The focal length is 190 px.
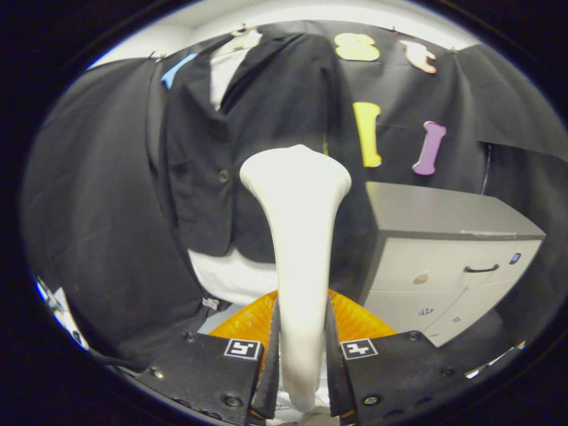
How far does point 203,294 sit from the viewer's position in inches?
49.45

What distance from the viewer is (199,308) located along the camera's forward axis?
1.223 m

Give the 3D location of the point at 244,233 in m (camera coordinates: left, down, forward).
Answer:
(0.080, 0.046, 0.372)

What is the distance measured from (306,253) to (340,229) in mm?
266

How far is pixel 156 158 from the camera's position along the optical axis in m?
0.794

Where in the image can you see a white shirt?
[226,68]

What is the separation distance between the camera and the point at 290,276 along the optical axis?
125 mm

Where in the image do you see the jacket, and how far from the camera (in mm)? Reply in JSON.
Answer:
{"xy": [253, 148], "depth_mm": 309}

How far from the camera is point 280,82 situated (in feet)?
0.869

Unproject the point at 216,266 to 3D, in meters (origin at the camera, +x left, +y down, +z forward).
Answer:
(0.164, 0.143, 0.417)

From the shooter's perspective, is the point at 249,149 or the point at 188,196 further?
the point at 188,196

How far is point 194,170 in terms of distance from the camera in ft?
1.166

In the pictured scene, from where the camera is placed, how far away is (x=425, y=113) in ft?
1.788

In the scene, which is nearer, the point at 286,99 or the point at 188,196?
the point at 286,99

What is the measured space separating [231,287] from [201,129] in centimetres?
42.2

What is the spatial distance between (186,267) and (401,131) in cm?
148.7

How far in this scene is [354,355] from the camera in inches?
2.03

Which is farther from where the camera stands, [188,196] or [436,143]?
[436,143]

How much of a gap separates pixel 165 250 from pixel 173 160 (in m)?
0.857
